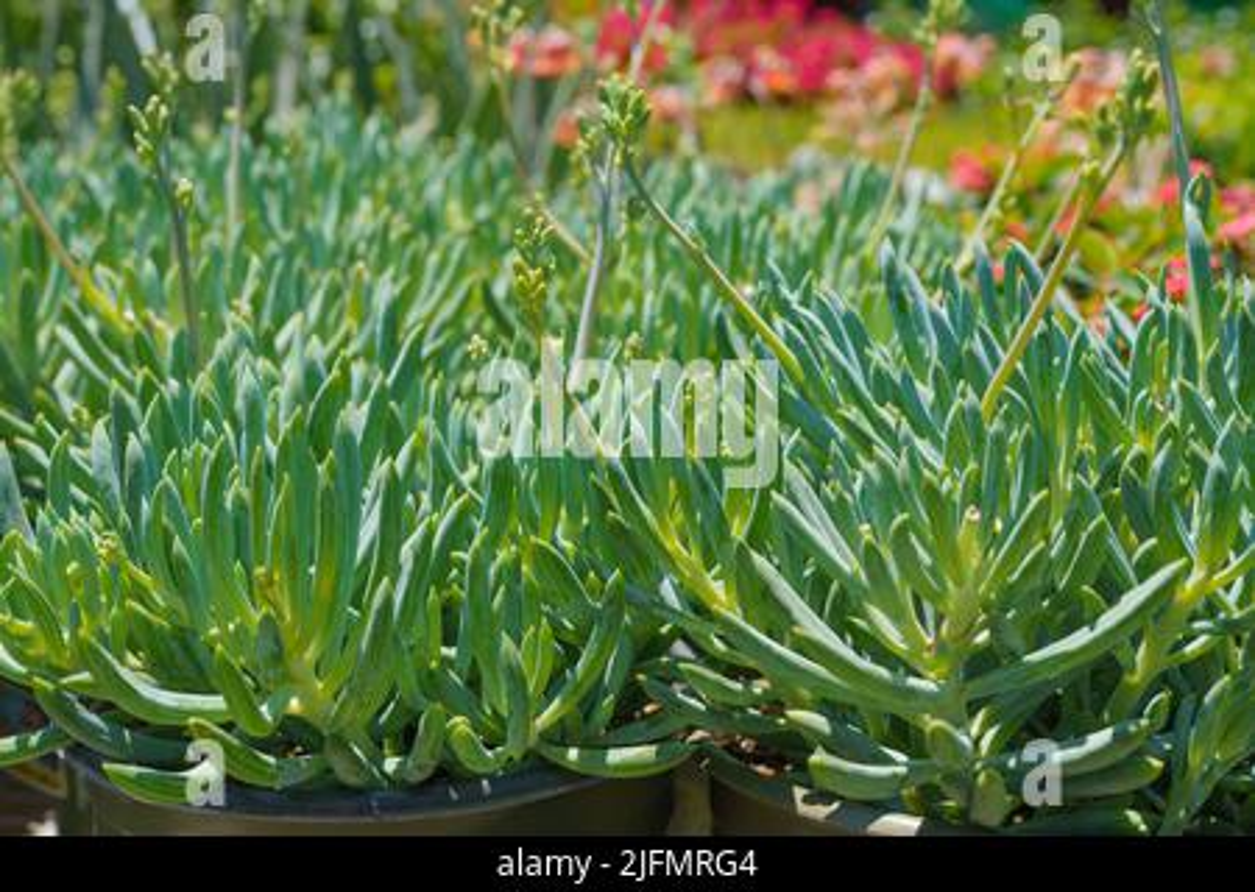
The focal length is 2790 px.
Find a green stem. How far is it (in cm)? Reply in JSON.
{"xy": [718, 277], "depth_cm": 117.1}
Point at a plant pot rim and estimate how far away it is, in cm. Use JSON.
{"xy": [363, 804], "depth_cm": 116.7}
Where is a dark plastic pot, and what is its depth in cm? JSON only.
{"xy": [380, 812], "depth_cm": 116.1}
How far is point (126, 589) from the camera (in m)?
1.18
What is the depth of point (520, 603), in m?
1.16
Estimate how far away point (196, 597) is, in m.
1.15
